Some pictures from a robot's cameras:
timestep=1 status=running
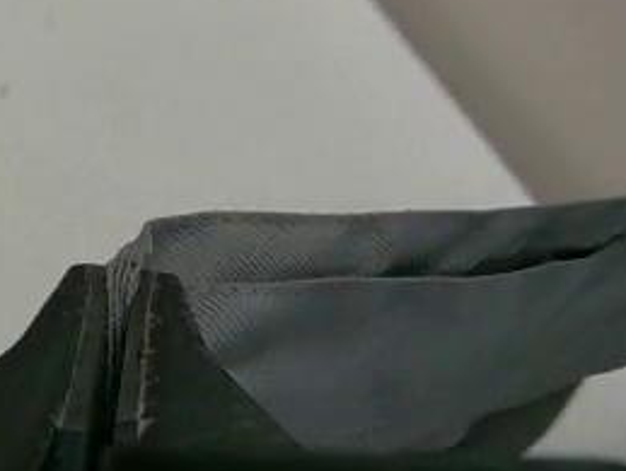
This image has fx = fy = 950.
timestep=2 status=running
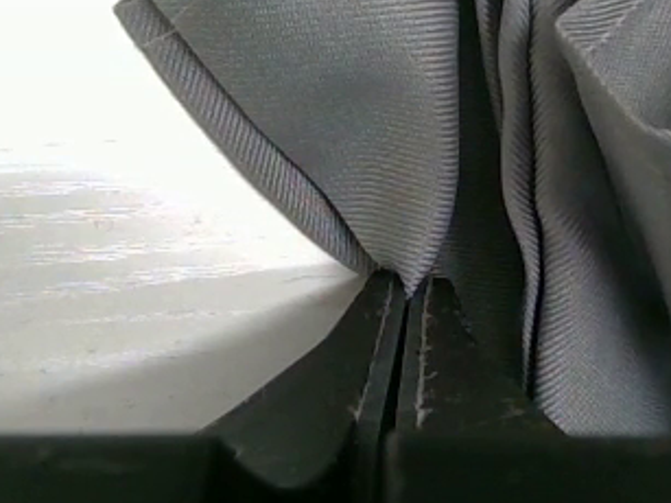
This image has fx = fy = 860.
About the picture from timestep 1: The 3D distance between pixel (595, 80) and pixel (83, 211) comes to 43.6 cm.
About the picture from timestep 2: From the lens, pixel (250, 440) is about 8.0 cm away.
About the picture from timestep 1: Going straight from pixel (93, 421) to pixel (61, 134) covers 49.4 cm.
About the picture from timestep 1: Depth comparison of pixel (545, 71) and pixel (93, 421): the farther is pixel (545, 71).
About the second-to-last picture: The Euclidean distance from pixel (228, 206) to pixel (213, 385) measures 51.6 cm.
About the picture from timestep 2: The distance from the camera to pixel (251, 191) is 13.7 cm.
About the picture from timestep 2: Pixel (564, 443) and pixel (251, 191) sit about 10.7 cm from each other.
